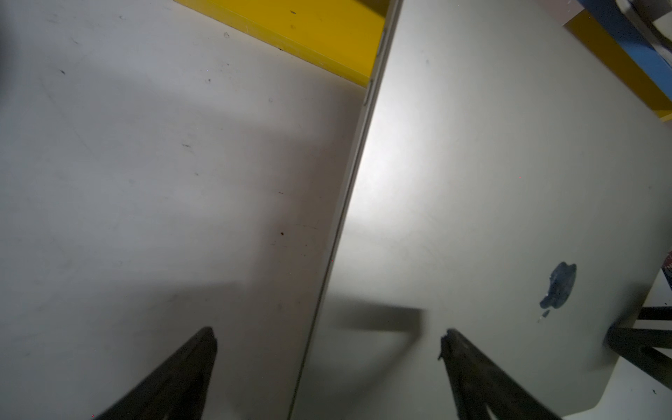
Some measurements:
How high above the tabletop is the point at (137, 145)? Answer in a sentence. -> It's 0.0 cm up.
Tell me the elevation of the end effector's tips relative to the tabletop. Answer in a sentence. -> I'd estimate 5.4 cm.
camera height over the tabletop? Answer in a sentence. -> The camera is at 15.1 cm.
